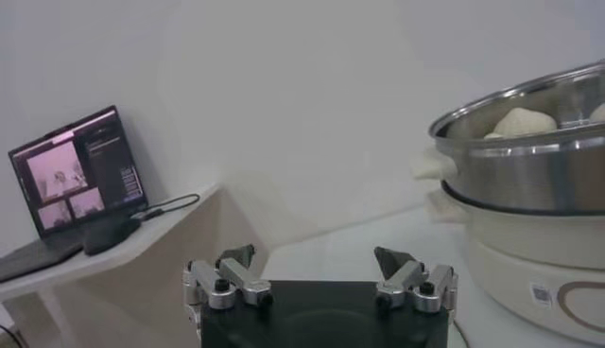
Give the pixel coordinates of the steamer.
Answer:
[529,161]

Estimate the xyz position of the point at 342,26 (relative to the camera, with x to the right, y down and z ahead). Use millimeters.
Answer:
(78, -301, 625)

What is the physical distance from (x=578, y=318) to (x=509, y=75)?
477mm

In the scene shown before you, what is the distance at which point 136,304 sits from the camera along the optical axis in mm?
914

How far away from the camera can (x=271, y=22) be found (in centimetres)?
64.5

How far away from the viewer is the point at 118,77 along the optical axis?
0.734m

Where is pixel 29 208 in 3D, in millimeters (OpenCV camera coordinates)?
(-735, 89, 825)

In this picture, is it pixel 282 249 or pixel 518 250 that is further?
pixel 282 249

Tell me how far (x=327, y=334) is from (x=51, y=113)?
3.154 feet

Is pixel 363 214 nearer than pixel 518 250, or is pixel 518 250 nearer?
pixel 518 250

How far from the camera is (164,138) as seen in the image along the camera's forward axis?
2.483 ft

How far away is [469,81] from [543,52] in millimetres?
134

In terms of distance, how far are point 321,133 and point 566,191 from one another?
0.488 m

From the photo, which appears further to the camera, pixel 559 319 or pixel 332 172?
pixel 332 172

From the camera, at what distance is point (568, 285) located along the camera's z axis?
278 mm

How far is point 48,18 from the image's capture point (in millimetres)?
725

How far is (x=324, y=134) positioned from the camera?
69.0 cm

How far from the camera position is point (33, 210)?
32.37 inches
